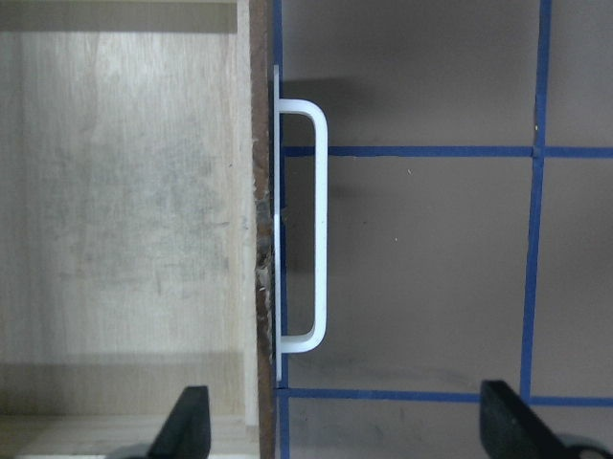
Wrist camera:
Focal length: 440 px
Who is nearer to the camera, point 517,232 or point 58,163? -> Point 58,163
How far off is point 244,425 from whoever took this picture? No need to be exact. -> Approx. 324 mm
Who's closer to the camera, point 588,245 or point 261,238? -> Point 261,238
What is the distance between the camera and point 337,38? No need to be exact. -> Approx. 407 mm
Point 118,81 closer than 400 mm to the lens? True or false? -> True
distance from point 337,38 to point 244,425? No need to be exact. -> Approx. 338 mm
How distant is point 517,232 from point 118,81? No need to be exact. -> Approx. 361 mm
